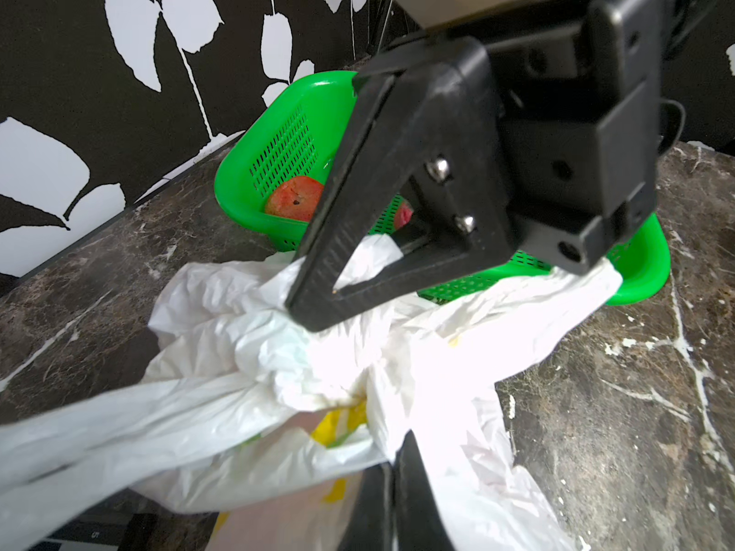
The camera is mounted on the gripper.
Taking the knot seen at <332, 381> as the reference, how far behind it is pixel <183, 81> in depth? Something like 320 mm.
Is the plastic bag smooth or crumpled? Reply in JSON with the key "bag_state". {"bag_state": "crumpled"}
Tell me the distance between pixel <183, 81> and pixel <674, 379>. That's roughly 631 mm.
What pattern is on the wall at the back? Large leaf shapes on stems
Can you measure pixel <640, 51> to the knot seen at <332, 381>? About 108 mm.
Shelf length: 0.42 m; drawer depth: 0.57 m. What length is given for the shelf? The shelf is listed as 0.42 m long.
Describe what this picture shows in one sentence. Black grippers are at work around a white plastic bag on a dark marbled counter, with a green plastic basket holding reddish items behind it.
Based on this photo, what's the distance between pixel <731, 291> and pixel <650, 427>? Approximately 212 mm.
